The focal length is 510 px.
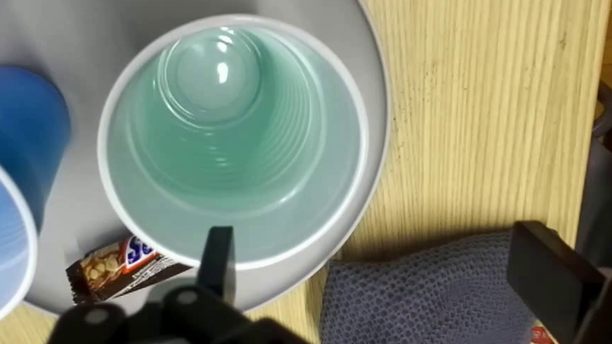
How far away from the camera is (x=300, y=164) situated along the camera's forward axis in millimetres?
226

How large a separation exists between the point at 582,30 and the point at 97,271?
12.57 inches

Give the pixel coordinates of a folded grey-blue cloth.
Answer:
(427, 303)

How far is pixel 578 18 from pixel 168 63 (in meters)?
0.240

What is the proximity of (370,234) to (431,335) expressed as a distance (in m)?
0.080

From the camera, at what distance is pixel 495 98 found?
32.7 centimetres

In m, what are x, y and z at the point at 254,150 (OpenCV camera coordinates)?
(-0.027, -0.011, 0.260)

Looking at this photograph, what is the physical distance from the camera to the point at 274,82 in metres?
0.269

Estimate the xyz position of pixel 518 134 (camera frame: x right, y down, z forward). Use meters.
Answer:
(0.137, -0.024, 0.341)

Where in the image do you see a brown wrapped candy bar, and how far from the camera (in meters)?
(125, 270), 0.285 meters

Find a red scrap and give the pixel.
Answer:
(542, 335)

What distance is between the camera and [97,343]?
0.093m

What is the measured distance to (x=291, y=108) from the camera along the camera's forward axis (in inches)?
9.65

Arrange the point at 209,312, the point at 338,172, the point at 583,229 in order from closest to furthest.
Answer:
the point at 209,312, the point at 338,172, the point at 583,229

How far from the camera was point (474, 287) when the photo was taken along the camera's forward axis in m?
0.339

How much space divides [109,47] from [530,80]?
9.77 inches

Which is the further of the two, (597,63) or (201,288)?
(597,63)

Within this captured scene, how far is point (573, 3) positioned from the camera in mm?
310

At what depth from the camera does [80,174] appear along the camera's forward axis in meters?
0.287
